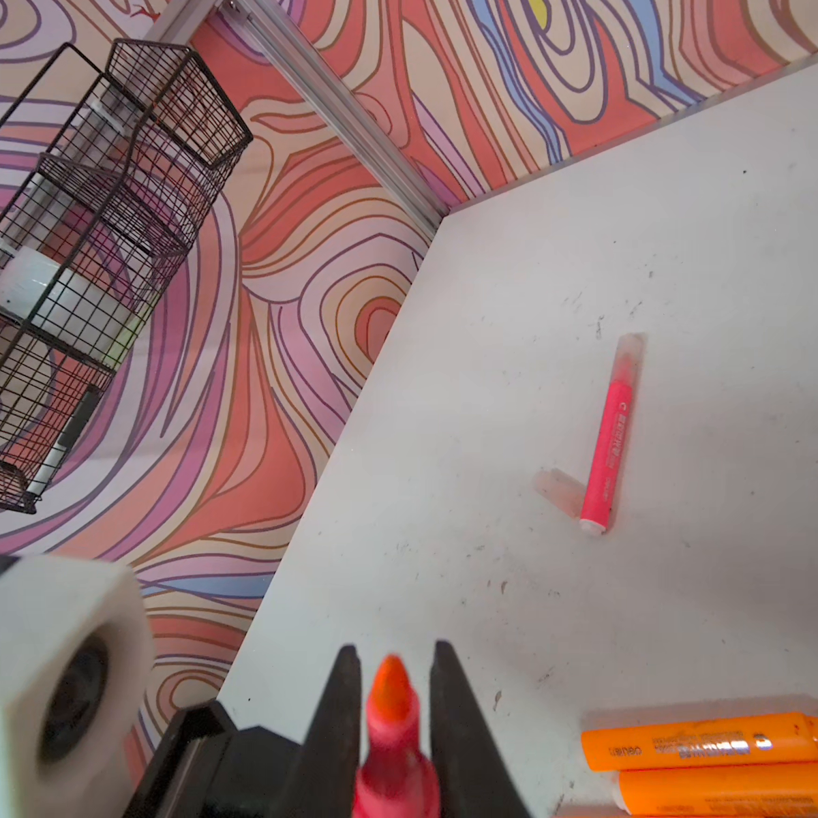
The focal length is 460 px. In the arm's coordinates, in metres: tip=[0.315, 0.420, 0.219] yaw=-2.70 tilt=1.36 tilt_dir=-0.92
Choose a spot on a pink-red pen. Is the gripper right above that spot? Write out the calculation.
Pink-red pen: at (390, 737)
Spot straight below the gripper: (706, 789)
Gap right in the image ≈ 0.011 m (as if seen from straight overhead; perspective puts the point's pixel left of the landing spot)
Gap up in the image ≈ -0.014 m (as if seen from straight overhead; perspective puts the point's pixel above the landing spot)
Image right, in the arm's axes = (cos(yaw), sin(yaw)) = (cos(-2.70), sin(-2.70)) = (-0.904, -0.427)
Image up, in the arm's axes = (-sin(yaw), cos(yaw)) = (0.427, -0.904)
Move = gap right × image right + gap up × image up = 0.011 × (-0.904, -0.427) + (-0.014) × (0.427, -0.904) = (-0.016, 0.008) m
Target = tip + move = (0.315, 0.420) + (-0.016, 0.008) = (0.299, 0.428) m
Distance to move = √((-0.016)² + 0.008²) = 0.018 m
Lined up (within 0.02 m)? 0.018 < 0.02, so yes
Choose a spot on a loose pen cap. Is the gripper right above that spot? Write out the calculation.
Loose pen cap: at (557, 488)
Spot straight below the gripper: (706, 789)
Gap right in the image ≈ -0.021 m
Gap up in the image ≈ 0.156 m
Image right, in the arm's axes = (cos(yaw), sin(yaw)) = (cos(-2.70), sin(-2.70)) = (-0.904, -0.427)
Image up, in the arm's axes = (-sin(yaw), cos(yaw)) = (0.427, -0.904)
Move = gap right × image right + gap up × image up = -0.021 × (-0.904, -0.427) + 0.156 × (0.427, -0.904) = (0.086, -0.132) m
Target = tip + move = (0.315, 0.420) + (0.086, -0.132) = (0.401, 0.288) m
Distance to move = √(0.086² + (-0.132)²) = 0.158 m
Lined up (within 0.02 m)? 0.158 ≥ 0.02, so no
